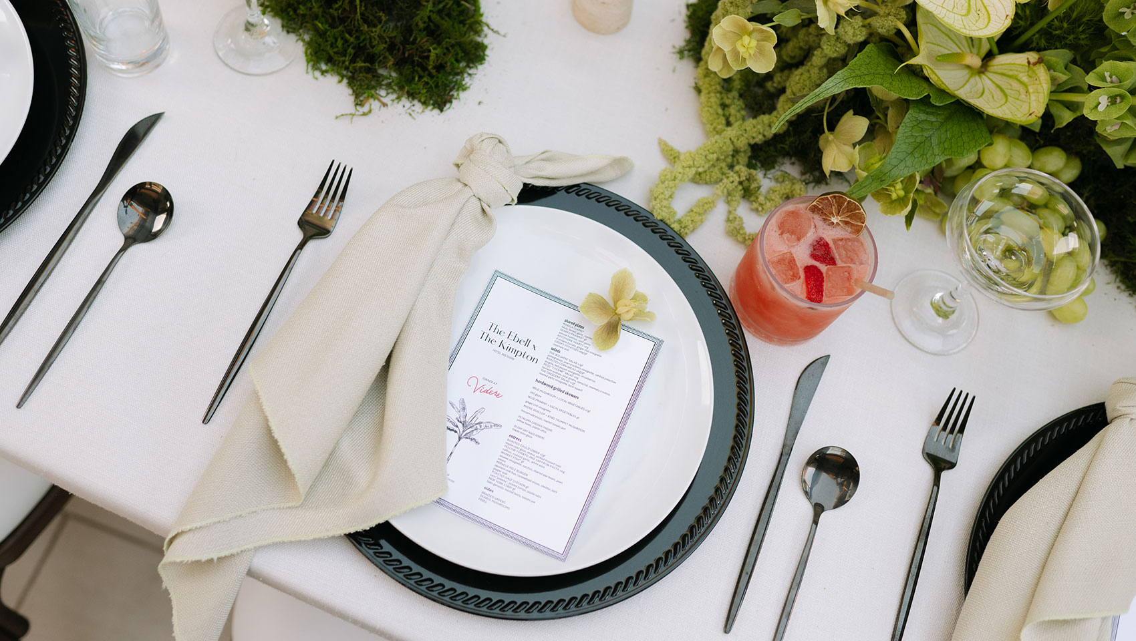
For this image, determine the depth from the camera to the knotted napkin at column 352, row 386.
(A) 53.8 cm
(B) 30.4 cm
A

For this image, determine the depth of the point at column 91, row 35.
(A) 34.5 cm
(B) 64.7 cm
B

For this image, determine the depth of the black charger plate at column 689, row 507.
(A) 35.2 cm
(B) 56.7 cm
B

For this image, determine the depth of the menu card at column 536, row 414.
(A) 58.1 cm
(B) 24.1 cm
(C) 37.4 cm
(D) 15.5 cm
A

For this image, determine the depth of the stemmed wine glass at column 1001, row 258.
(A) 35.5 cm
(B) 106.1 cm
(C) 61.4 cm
C

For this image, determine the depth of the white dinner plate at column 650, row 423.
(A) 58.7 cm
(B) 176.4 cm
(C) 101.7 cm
A

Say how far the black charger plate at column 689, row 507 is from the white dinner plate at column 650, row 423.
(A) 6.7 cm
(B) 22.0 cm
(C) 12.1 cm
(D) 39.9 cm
A

